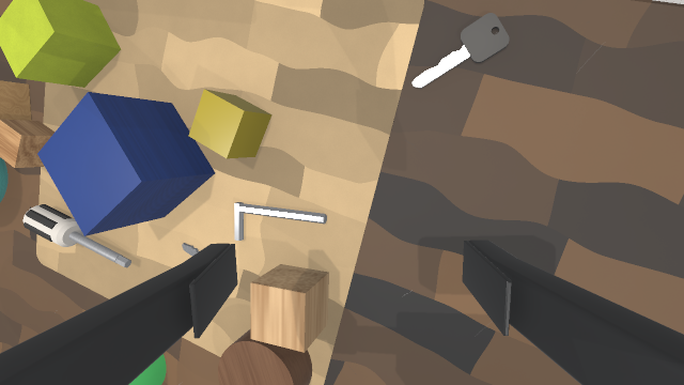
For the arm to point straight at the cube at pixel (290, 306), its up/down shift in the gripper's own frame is 0.051 m down.
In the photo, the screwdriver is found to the left of the gripper.
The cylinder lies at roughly 0.242 m from the camera.
